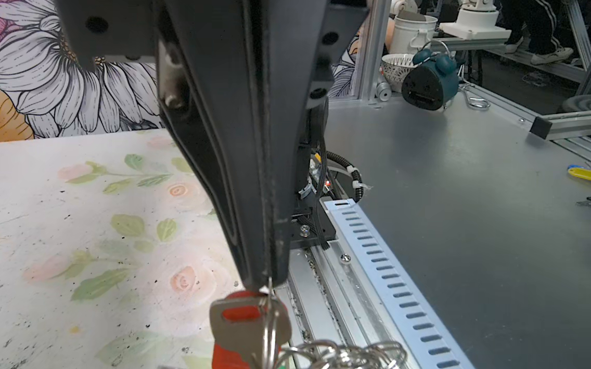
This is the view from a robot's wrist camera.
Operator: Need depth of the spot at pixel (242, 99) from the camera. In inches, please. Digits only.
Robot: 3.5
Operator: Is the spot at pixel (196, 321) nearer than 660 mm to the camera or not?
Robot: Yes.
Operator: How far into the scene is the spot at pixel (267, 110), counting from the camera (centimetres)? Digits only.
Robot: 9.0
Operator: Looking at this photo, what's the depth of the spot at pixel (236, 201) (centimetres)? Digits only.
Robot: 8.8
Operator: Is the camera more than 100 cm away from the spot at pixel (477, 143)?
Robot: No.
